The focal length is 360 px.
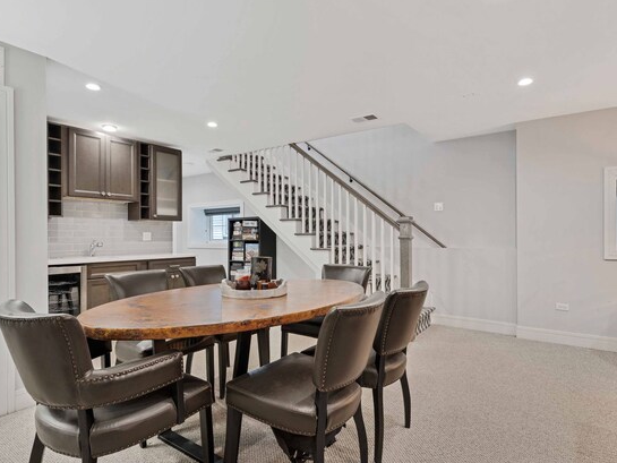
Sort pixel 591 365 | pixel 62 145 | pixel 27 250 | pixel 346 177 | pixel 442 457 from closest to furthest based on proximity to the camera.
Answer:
pixel 442 457
pixel 27 250
pixel 591 365
pixel 62 145
pixel 346 177

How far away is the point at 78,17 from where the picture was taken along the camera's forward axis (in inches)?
80.7

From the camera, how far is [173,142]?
5.00 m

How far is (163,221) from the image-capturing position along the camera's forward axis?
543cm

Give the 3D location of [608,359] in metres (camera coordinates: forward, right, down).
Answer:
(3.47, 2.88, 1.23)

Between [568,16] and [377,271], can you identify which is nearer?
[568,16]

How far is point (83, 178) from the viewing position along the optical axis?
14.1 ft

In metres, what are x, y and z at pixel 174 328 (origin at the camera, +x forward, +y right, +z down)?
(1.41, -0.52, 0.38)

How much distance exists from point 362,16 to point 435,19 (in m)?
0.43

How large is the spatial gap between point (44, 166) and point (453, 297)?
15.0 feet

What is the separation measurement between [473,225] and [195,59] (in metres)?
3.86

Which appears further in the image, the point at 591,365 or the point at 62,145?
the point at 62,145

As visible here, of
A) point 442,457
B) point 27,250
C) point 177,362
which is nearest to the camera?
point 177,362

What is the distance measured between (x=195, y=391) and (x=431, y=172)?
4420 mm

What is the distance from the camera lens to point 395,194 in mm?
5382

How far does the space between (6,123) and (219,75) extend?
1483 millimetres

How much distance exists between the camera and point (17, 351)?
127cm

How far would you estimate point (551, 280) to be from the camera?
400 cm

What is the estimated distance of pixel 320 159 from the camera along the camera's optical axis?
20.1 ft

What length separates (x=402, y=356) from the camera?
2.07 m

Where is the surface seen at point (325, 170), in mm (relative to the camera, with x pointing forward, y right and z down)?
(4941, 232, -832)

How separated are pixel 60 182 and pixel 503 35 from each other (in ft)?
14.8

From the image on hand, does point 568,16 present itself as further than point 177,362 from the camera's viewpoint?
Yes
